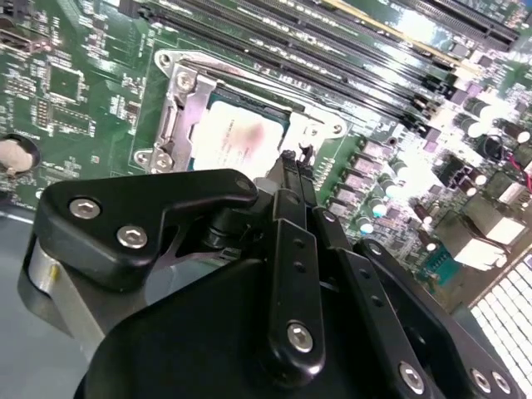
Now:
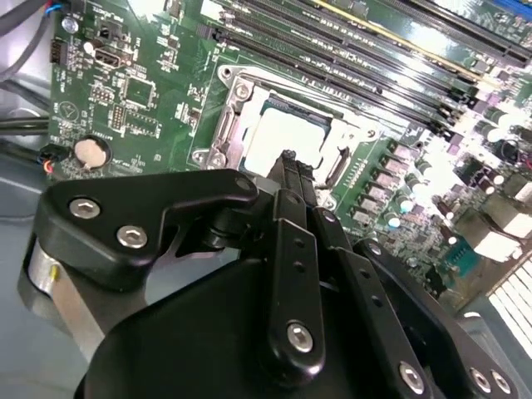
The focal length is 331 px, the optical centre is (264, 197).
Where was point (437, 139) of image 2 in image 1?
[412, 134]
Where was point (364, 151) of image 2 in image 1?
[330, 149]
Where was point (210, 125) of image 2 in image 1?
[152, 122]
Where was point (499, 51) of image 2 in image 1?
[480, 31]
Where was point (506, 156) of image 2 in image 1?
[489, 154]
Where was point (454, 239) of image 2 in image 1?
[433, 246]
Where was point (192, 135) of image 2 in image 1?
[132, 133]
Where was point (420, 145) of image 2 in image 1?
[393, 141]
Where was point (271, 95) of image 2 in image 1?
[218, 85]
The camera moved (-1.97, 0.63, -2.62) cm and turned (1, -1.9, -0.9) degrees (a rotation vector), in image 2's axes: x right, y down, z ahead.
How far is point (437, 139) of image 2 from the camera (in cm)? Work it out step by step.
In image 1: (412, 134)
Lens distortion: small
Without the rotation = (412, 134) rotated by (-1, 1.9, 0.9) degrees = (426, 141)
Shift in x = 426 − 437 = -11 px
Pixels from centre = 426 − 264 = 162 px
Depth = (focal length × move right − pixels from centre × move ahead) / shift = (331 × (-1.97) − 162 × (-2.62)) / (-11) = (-652.07 − (-424.44)) / (-11) = -227.63 / (-11) = 20.7 cm
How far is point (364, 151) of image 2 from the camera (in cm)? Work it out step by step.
In image 1: (330, 149)
Lens distortion: small
Without the rotation = (330, 149) rotated by (-1, 1.9, 0.9) degrees = (342, 156)
Shift in x = 342 − 364 = -22 px
Pixels from centre = 342 − 264 = 78 px
Depth = (focal length × move right − pixels from centre × move ahead) / shift = (331 × (-1.97) − 78 × (-2.62)) / (-22) = (-652.07 − (-204.36)) / (-22) = -447.71 / (-22) = 20.4 cm
